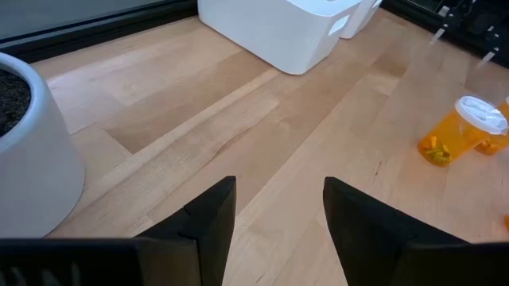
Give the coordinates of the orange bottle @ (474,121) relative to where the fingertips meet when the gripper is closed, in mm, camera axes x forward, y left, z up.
124, -190, 41
